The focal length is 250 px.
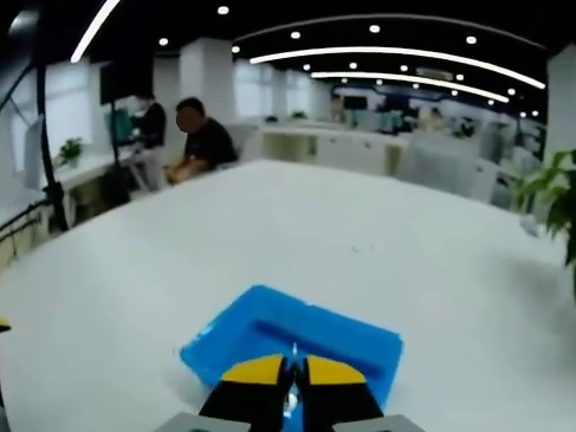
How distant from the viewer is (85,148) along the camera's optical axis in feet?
9.347

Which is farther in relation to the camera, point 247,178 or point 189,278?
point 247,178

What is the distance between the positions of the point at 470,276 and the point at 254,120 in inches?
214.76

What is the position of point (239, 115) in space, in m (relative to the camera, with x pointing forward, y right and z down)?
(4.917, -1.018, -2.125)

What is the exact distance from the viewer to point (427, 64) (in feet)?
11.941

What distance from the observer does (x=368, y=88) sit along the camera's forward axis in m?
5.025

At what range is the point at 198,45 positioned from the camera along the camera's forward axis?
9.552 ft

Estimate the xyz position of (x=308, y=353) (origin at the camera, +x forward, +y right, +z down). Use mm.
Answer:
(239, 21, 146)

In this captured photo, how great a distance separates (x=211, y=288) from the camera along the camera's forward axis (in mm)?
345

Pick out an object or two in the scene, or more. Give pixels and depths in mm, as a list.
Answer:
- container (254,335): 263 mm

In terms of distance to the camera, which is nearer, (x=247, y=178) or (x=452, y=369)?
(x=452, y=369)

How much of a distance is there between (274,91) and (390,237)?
5680mm

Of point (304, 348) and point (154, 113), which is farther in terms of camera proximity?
point (154, 113)

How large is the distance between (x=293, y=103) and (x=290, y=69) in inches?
34.78

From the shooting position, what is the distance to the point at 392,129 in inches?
175.60

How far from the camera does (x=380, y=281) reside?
35.9cm

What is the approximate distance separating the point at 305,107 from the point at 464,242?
18.669 ft

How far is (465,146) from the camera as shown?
107.0 centimetres
